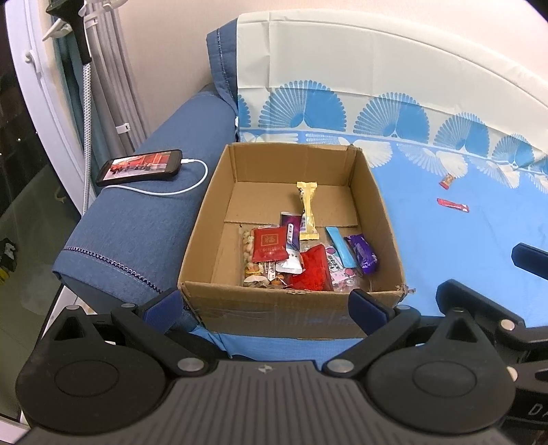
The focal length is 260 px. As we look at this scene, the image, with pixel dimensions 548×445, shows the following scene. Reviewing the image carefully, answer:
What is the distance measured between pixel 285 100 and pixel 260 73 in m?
0.111

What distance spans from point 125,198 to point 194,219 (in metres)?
0.117

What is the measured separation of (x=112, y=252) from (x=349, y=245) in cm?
37.4

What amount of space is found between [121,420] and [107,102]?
35.57 inches

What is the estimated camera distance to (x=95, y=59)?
0.492m

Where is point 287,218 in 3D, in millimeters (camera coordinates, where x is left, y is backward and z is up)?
(-36, -479, 20)

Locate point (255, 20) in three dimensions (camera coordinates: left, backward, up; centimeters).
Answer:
(3.5, -55.0, 60.1)

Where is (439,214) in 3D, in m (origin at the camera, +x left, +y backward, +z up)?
(-0.414, -0.512, 0.035)

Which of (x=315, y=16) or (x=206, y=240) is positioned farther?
(x=315, y=16)

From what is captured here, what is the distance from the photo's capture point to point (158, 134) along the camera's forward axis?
509mm

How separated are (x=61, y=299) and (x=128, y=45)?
42.60 inches

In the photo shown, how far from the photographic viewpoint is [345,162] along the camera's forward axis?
50.5 centimetres

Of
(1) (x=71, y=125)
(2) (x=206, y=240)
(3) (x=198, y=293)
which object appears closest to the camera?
(3) (x=198, y=293)

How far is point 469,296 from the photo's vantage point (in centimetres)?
8.9

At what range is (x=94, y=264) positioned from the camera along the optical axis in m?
0.268

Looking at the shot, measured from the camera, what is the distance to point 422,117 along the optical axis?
2.139 ft

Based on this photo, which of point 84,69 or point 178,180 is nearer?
point 178,180

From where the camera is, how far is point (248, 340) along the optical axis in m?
0.357

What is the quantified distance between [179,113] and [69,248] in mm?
464

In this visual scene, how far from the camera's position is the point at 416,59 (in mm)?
543

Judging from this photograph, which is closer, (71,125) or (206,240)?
(206,240)

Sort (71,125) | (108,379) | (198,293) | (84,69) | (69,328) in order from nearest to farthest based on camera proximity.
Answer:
(108,379) → (69,328) → (198,293) → (84,69) → (71,125)

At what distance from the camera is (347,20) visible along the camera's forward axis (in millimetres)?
517
